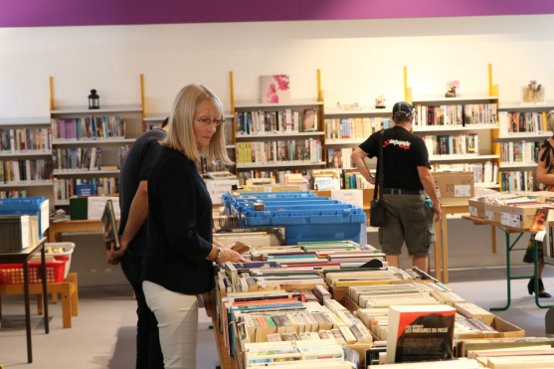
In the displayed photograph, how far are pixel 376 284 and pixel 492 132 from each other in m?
6.35

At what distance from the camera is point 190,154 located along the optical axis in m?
2.65

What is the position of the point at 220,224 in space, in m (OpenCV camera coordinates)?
(-0.33, 0.23, 4.23)

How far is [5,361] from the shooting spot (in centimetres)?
507

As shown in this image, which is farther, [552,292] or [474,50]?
[474,50]

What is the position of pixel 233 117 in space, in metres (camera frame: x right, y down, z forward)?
(-0.50, -0.76, 8.32)

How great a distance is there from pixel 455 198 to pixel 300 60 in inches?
96.8

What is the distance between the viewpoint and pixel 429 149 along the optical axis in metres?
8.40

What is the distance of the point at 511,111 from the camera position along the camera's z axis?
8.65 metres

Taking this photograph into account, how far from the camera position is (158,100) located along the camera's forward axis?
8.29 metres

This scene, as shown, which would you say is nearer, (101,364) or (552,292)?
(101,364)

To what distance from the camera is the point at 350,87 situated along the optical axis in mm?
8490

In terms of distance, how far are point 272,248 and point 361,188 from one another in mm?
4623

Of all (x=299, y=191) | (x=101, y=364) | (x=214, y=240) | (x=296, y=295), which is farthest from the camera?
(x=299, y=191)

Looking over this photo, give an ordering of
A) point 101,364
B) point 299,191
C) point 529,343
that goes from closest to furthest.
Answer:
point 529,343 < point 101,364 < point 299,191

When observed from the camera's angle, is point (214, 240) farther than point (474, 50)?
No

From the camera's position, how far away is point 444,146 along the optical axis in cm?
844

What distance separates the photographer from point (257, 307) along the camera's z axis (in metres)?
2.35

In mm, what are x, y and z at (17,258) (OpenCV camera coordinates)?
(-1709, 485, 4821)

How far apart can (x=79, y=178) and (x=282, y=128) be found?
7.82 ft

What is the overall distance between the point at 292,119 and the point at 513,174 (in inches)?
105

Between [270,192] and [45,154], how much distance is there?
3.67 meters

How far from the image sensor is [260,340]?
6.69ft
